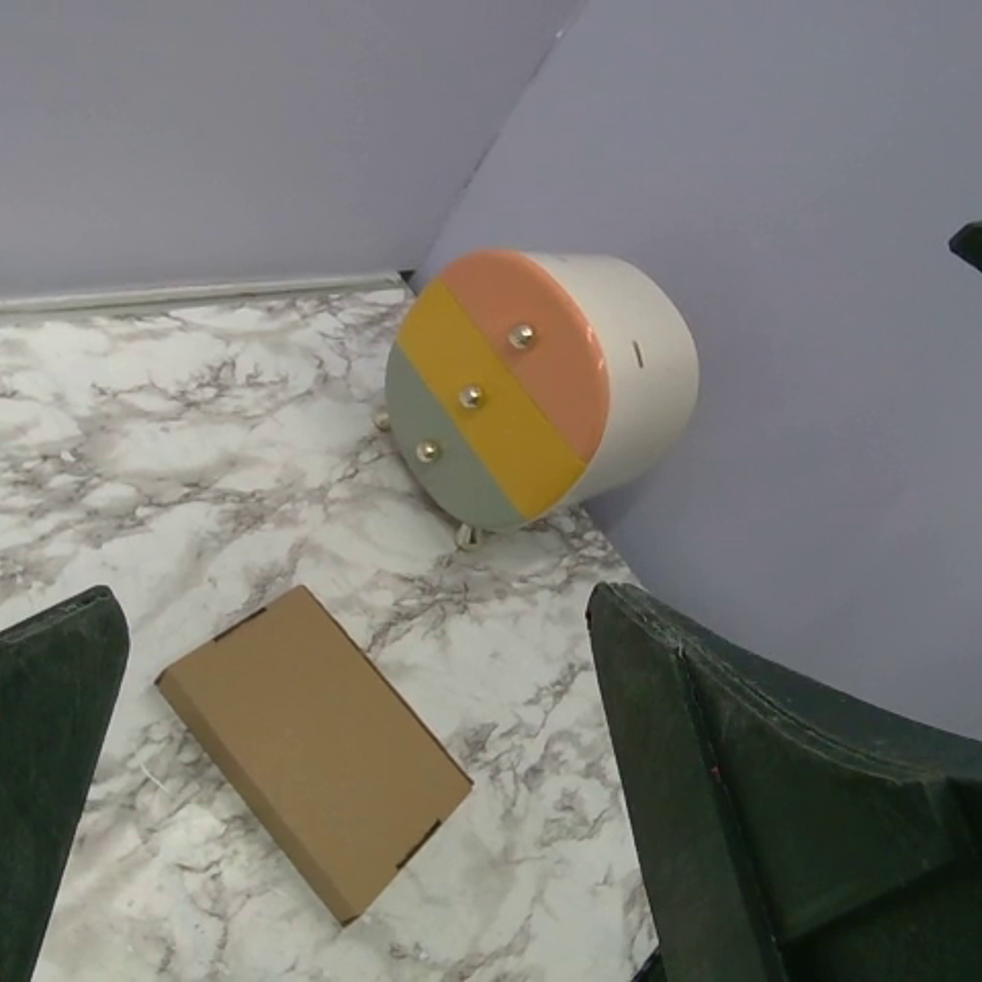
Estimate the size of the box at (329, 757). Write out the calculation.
Physical size ≈ 19.7 cm
Endpoints: (228, 630), (409, 857)
Size in the image = sqrt((409 - 228)^2 + (857 - 630)^2) = 290 px
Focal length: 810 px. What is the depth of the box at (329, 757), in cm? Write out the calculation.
Depth = focal length * physical size / size in the image = 810 * 19.7 / 290 = 55.0 cm
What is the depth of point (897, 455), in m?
0.724
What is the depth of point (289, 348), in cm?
83.5
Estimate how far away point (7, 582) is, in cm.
54.7
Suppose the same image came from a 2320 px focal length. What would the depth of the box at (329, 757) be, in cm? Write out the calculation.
Depth = focal length * physical size / size in the image = 2320 * 19.7 / 290 = 157.6 cm
